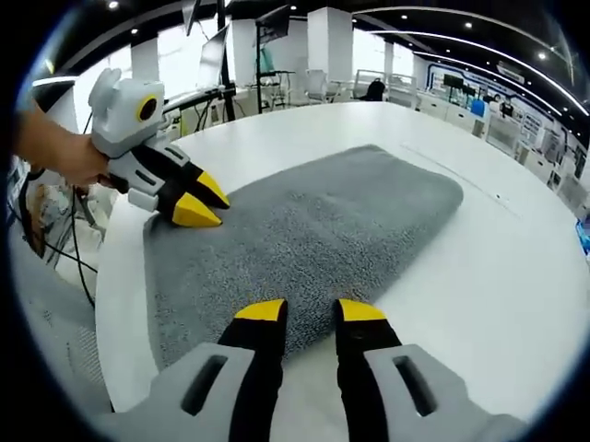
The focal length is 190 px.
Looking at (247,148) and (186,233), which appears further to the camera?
(247,148)

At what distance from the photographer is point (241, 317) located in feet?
0.274

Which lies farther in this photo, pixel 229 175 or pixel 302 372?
pixel 229 175

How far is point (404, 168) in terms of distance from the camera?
224 mm

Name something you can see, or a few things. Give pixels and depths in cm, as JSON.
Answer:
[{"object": "towel", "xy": [332, 221], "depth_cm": 16.7}]

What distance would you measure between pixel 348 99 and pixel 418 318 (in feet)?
10.220

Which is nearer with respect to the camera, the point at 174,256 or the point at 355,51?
the point at 174,256

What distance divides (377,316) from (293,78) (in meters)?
5.026

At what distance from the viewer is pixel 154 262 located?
0.455 feet

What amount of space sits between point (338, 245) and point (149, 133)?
232 mm

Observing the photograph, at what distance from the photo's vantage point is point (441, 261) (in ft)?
0.484

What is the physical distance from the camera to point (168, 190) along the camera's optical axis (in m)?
0.150

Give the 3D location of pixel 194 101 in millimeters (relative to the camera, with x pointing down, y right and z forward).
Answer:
(-380, -374, 496)

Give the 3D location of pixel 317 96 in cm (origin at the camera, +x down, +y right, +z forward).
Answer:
(-194.3, 19.7, 277.7)

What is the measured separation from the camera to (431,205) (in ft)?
0.559

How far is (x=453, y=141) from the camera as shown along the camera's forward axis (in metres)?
0.439

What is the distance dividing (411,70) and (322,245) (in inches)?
306.45

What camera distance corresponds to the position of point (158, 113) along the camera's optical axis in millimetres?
144
